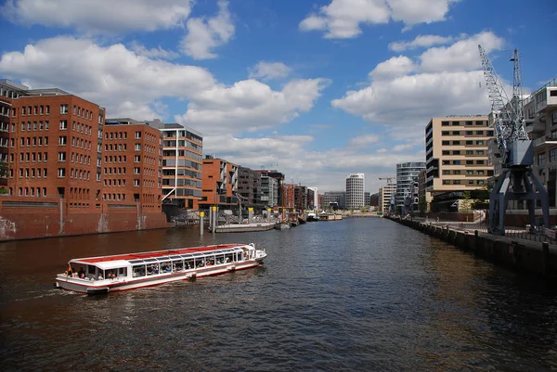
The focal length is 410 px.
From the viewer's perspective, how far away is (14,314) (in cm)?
2628

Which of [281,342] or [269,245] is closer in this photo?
[281,342]

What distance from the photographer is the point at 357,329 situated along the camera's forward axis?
24547mm

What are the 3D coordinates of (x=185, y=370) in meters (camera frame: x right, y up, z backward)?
(-4.34, -8.59, -18.86)

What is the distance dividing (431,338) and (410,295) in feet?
34.5

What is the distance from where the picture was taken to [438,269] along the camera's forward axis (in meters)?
46.6

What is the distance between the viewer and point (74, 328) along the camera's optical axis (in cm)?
2412

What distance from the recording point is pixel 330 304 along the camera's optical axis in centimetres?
3034

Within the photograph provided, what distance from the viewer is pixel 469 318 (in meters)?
26.6

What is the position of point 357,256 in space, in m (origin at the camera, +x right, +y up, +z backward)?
(11.55, -10.27, -59.03)

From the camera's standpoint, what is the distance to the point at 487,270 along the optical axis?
45.1m

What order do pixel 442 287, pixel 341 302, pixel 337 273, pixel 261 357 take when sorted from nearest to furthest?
pixel 261 357 < pixel 341 302 < pixel 442 287 < pixel 337 273

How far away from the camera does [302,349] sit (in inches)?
850

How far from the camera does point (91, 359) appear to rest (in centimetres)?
1989

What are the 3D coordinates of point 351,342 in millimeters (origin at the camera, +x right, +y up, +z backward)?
(4026, -8668, -22406)

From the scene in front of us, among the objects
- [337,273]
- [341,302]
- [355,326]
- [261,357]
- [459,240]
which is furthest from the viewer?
[459,240]

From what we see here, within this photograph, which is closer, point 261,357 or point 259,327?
point 261,357

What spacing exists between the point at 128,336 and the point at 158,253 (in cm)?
1887

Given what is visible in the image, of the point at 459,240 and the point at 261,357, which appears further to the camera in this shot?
the point at 459,240

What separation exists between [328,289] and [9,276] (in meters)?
28.9

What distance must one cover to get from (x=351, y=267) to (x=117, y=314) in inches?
1116

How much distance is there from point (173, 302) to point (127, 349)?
935cm

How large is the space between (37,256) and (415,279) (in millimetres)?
44877
